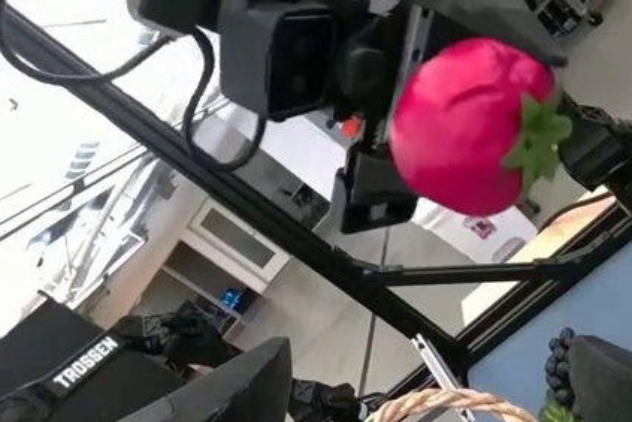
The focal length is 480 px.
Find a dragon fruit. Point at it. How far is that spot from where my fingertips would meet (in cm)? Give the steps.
Where the fingertips would meet: at (429, 355), depth ~ 10.9 cm
Dragon fruit: at (478, 126), depth ~ 16.9 cm
Ahead = object depth - fingertip depth = 16.9 - 10.9 = 6.0 cm
Right of the fingertips ~ 2.3 cm
Down from the fingertips ~ -7.0 cm
Distance = sqrt(ahead**2 + right**2 + down**2) = sqrt(6.0**2 + 2.3**2 + (-7.0)**2) = 9.5 cm
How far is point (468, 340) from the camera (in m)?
0.79
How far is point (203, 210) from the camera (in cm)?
490.7
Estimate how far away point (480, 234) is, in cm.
250.8
